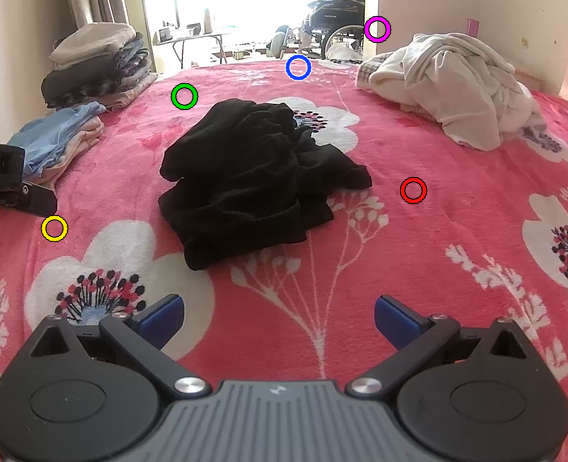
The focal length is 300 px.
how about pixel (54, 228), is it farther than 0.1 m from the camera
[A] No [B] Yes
[B]
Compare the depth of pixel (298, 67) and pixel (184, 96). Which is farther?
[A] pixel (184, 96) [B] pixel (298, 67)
[B]
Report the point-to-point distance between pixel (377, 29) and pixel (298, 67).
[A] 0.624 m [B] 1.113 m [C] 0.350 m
[B]
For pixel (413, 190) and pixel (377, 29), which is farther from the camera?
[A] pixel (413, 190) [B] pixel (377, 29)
[B]
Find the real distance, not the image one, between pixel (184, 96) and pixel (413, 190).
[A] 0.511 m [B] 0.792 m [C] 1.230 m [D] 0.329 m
[A]
